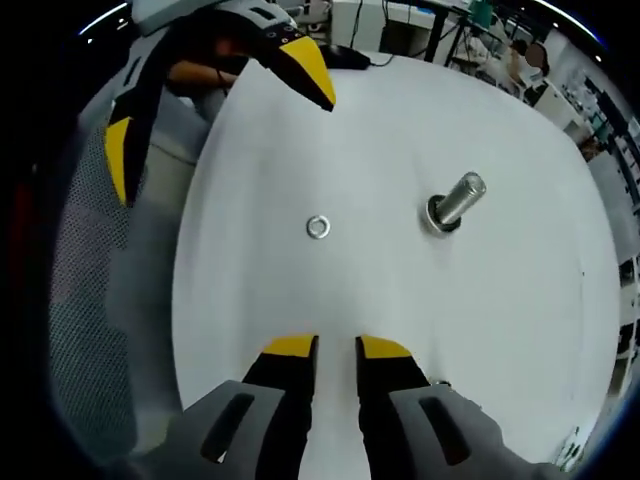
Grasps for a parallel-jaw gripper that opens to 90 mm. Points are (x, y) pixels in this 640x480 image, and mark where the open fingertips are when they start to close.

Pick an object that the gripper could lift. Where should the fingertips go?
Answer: [[436, 184], [472, 225]]

